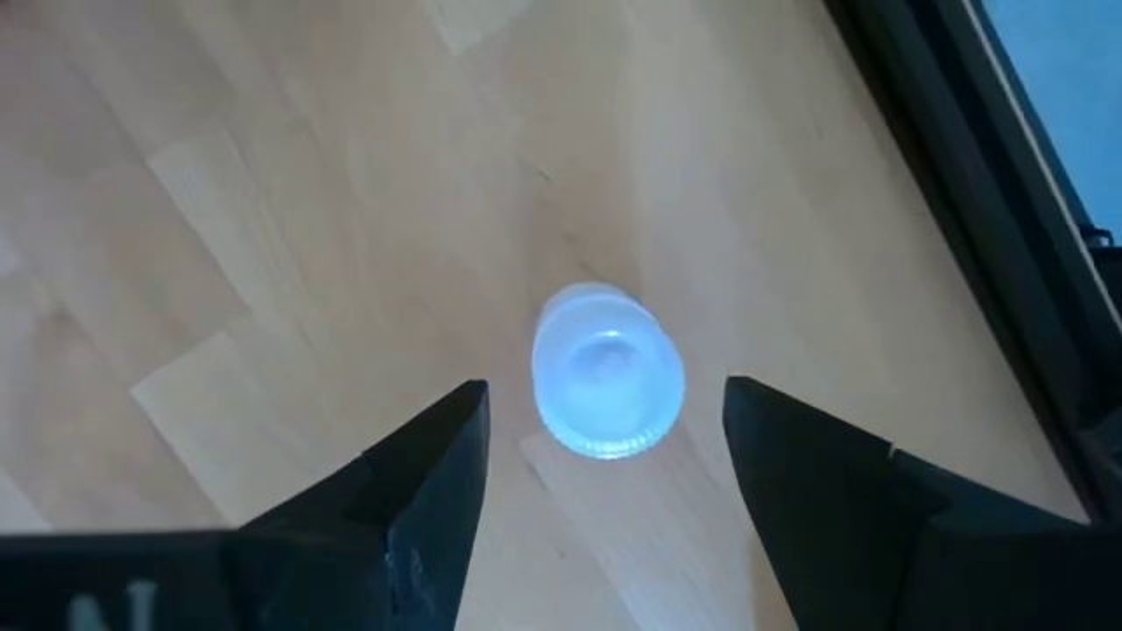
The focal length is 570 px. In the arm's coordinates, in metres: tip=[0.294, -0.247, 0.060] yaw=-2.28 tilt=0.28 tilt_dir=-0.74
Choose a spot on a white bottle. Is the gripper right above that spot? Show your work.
White bottle: at (614, 419)
Where the gripper would land: (610, 396)
Offset right in the picture ~ 0.001 m
Offset up in the picture ~ -0.006 m
Picture right, in the arm's axes = (cos(yaw), sin(yaw)) = (cos(-2.28), sin(-2.28)) = (-0.651, -0.759)
Picture up, in the arm's axes = (-sin(yaw), cos(yaw)) = (0.759, -0.651)
Move = offset right * picture right + offset up * picture up = 0.001 * (-0.651, -0.759) + (-0.006) * (0.759, -0.651) = (-0.005, 0.003) m
Goal = tip + move = (0.294, -0.247) + (-0.005, 0.003) = (0.289, -0.244) m
Distance to move = sqrt((-0.005)**2 + 0.003**2) = 0.006 m
Lined up (within 0.02 m)? 0.006 < 0.02, so yes
